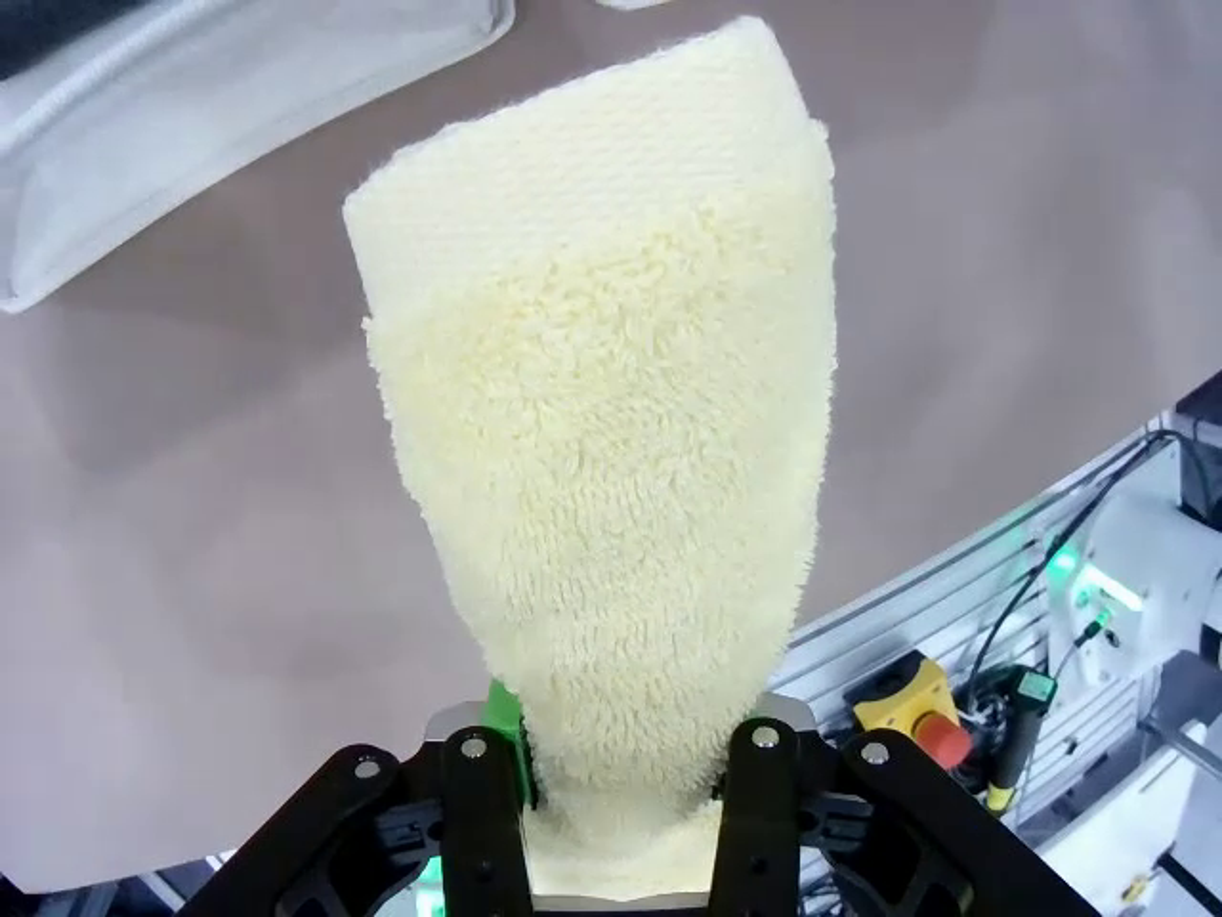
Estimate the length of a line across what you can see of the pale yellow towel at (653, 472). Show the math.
Actual size ≈ 6.0 cm
Opposite edges: (430, 531), (829, 426)
Size in pixels = √((829 − 430)² + (531 − 426)²) = 413 px
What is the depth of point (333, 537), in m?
0.298
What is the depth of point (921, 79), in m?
0.294
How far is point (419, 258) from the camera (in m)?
0.081
